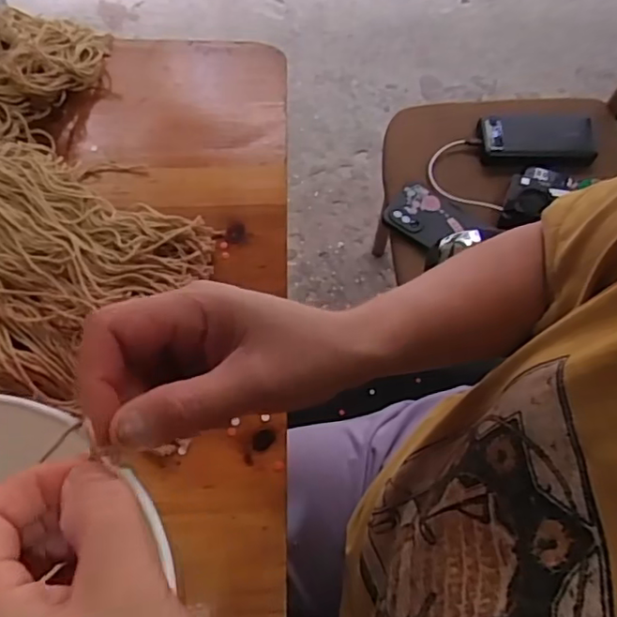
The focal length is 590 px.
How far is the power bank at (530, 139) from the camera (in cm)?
81.7
